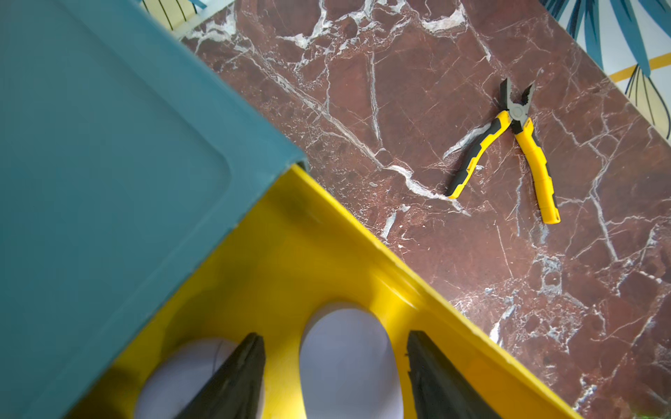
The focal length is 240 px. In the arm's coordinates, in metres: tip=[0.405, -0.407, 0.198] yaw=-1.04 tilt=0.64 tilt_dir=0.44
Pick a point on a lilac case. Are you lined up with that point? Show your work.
Lilac case: pixel (348, 362)
Spot straight below the gripper: (335, 341)
Gap right in the picture ~ 0.005 m
Gap up in the picture ~ -0.007 m
Picture right, in the arm's axes = (cos(yaw), sin(yaw)) = (cos(-1.04), sin(-1.04)) = (0.506, -0.862)
Picture up, in the arm's axes = (-sin(yaw), cos(yaw)) = (0.862, 0.506)
Move = gap right * picture right + gap up * picture up = 0.005 * (0.506, -0.862) + (-0.007) * (0.862, 0.506) = (-0.004, -0.008) m
Goal = tip + move = (0.405, -0.407) + (-0.004, -0.008) = (0.401, -0.415) m
Length of the move = sqrt((-0.004)**2 + (-0.008)**2) = 0.009 m
Lined up (within 0.02 m)? 0.009 < 0.02, so yes
